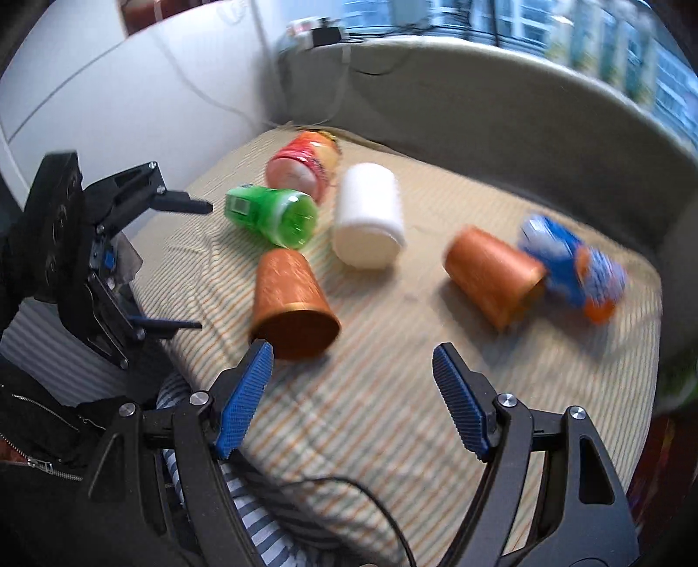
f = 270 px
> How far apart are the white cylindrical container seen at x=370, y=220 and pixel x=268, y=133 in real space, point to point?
~48.6cm
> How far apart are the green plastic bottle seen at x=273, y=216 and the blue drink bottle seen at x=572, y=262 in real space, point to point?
~29.1cm
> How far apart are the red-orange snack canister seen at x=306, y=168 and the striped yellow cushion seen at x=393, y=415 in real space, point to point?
~27.5cm
